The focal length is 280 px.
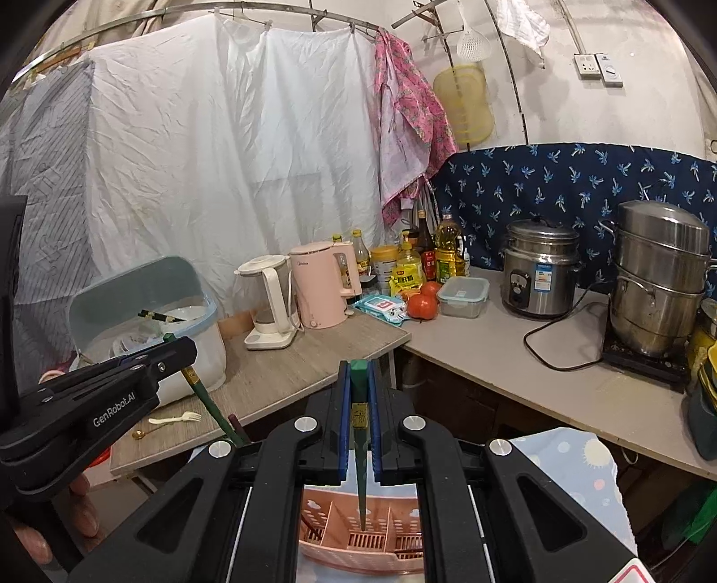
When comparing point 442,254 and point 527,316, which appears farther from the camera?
point 442,254

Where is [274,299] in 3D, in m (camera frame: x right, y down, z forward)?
(-0.217, -0.005, 0.678)

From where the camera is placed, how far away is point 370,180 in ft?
3.268

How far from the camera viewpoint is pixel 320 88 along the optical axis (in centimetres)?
79.5

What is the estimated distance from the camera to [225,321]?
2.631 ft

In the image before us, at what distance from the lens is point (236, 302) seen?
32.21 inches

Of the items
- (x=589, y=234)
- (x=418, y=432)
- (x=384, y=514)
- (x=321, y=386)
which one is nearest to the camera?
(x=418, y=432)

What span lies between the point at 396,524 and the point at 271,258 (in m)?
0.691

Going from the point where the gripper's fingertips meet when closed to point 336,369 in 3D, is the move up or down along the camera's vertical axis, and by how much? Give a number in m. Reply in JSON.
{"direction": "down", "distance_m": 0.116}

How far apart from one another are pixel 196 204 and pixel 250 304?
36.1 cm

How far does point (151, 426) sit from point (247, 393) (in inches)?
10.10

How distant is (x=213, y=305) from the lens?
58.2 centimetres

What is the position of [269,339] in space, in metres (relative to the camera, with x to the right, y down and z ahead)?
(-0.249, 0.104, 0.727)

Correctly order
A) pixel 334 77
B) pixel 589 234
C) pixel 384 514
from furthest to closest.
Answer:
pixel 334 77 → pixel 589 234 → pixel 384 514

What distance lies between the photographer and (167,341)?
14.3cm

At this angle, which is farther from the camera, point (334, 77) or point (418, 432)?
point (334, 77)

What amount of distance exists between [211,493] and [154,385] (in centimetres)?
7.6

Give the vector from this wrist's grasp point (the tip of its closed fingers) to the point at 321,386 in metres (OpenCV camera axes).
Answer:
(-0.085, 0.147, 0.447)

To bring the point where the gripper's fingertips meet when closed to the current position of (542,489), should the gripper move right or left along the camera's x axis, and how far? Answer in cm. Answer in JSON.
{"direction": "right", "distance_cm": 4.0}

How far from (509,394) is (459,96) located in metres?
1.203

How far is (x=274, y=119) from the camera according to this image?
749 mm

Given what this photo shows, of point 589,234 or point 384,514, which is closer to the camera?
point 384,514

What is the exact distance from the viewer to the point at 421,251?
1.012 meters

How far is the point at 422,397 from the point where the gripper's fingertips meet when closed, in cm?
87.8

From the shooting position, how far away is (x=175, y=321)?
0.602m

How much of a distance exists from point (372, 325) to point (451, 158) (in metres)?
0.801

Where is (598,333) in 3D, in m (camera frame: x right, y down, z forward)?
(0.667, 0.089, 0.562)
